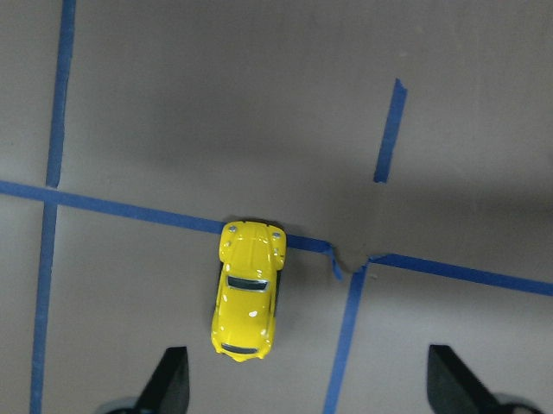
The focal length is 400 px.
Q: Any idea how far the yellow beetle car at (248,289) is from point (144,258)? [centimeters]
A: 9.0 cm
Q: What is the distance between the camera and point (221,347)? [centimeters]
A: 29.3 cm
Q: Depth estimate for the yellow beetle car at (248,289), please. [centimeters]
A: 27.9 cm
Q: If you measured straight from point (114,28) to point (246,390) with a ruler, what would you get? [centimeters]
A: 29.6 cm
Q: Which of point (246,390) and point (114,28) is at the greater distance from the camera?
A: Point (246,390)
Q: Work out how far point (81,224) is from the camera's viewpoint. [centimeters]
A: 30.6 cm
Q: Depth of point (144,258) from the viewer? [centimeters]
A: 31.0 cm
